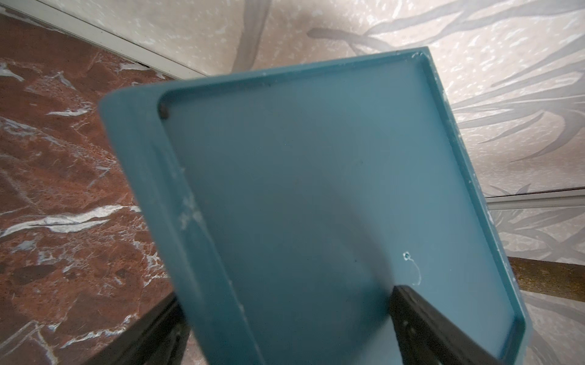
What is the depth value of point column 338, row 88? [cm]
10.6 cm.

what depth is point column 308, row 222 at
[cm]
8.4 cm.

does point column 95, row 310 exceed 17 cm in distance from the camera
Yes.

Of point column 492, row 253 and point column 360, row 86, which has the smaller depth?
Point column 360, row 86.

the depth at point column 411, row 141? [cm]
12.6 cm.

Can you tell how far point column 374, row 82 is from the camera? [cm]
12.0 cm.

